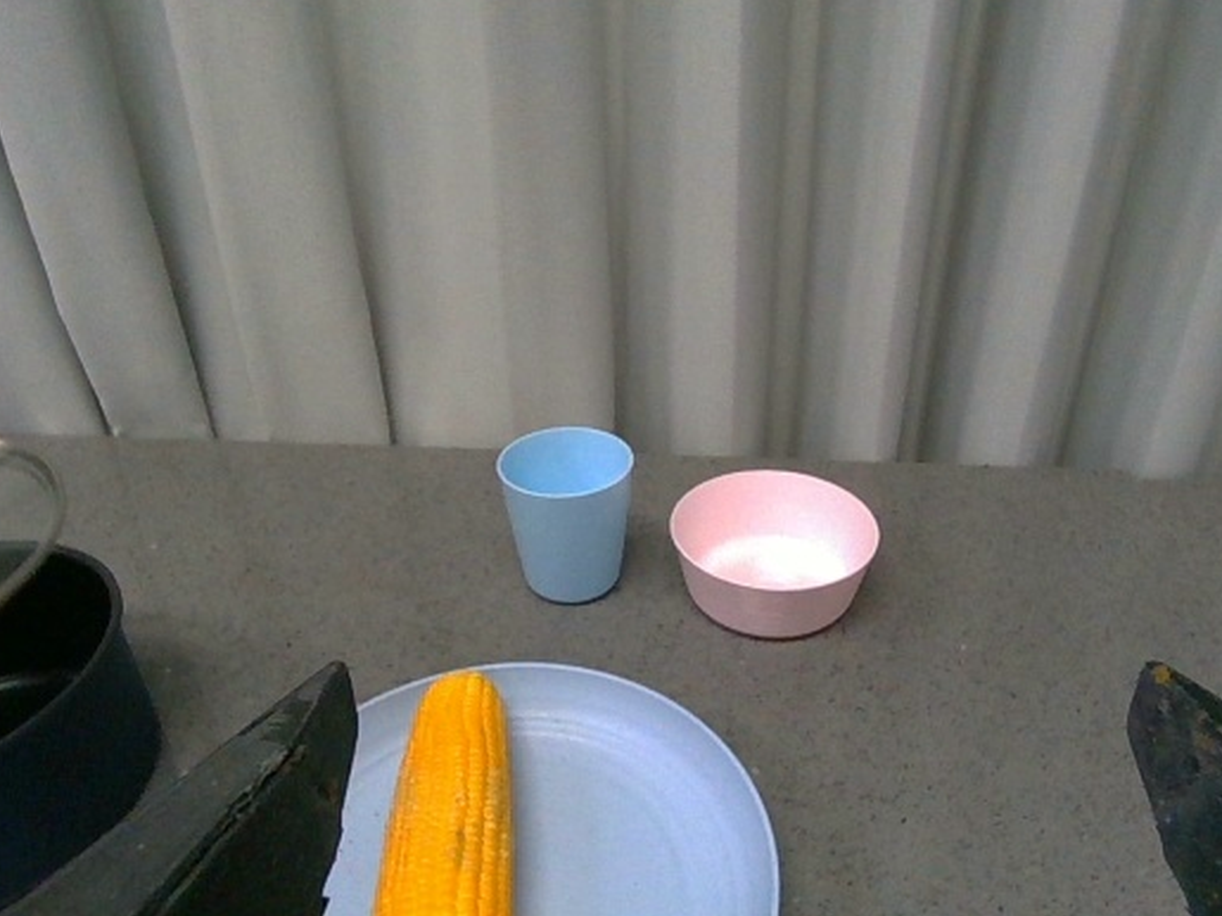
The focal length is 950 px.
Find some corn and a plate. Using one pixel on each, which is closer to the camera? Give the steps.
Corn: pixel (442, 912), depth: about 33.4 cm
Plate: pixel (641, 831), depth: about 41.4 cm
Depths: 33.4 < 41.4
Answer: corn
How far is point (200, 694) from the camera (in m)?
0.503
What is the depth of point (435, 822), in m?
0.368
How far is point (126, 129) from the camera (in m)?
0.635
